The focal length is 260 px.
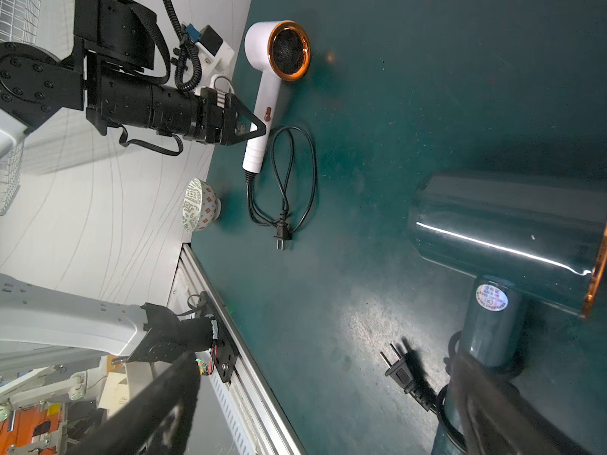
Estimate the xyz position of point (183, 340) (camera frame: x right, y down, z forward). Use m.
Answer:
(-0.222, 0.196, 0.502)

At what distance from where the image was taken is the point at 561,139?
7.25 inches

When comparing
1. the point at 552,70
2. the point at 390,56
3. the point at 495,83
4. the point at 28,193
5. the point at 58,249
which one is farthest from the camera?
the point at 58,249

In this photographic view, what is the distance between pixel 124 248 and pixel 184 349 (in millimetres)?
368

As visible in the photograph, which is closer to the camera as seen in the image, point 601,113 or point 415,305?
point 601,113

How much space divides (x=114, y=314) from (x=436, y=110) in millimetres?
525

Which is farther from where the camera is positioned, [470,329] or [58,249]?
[58,249]

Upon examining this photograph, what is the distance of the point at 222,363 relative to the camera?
1.691ft

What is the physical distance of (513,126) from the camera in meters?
0.208

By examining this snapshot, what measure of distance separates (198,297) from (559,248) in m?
0.688

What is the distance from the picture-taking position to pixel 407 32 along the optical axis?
298mm

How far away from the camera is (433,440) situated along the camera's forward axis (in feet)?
0.762

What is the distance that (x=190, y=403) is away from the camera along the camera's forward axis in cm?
9.5

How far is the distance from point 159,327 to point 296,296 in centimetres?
25.5

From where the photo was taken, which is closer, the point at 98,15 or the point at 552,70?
the point at 552,70

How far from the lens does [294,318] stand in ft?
1.292

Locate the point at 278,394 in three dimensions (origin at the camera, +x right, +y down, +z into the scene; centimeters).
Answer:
(-3.7, 24.1, 40.6)

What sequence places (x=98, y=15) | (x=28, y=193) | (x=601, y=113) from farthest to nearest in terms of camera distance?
(x=28, y=193) > (x=98, y=15) > (x=601, y=113)

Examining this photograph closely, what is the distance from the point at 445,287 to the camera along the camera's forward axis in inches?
9.36

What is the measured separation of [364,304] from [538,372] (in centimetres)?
16.0

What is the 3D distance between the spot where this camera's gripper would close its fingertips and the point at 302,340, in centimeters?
29.9

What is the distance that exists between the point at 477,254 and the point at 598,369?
10.8 cm

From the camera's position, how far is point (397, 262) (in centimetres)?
27.7

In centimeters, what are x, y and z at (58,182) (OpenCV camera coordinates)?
(-52.7, -9.1, 59.3)

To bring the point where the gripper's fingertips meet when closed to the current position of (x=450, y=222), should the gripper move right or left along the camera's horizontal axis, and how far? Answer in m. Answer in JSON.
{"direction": "right", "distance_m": 0.098}

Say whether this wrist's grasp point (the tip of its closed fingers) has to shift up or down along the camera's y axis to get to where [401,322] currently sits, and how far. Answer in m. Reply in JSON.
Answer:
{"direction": "down", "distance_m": 0.045}

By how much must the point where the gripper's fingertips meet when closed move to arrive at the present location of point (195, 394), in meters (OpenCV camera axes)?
(-0.048, 0.010, 0.004)
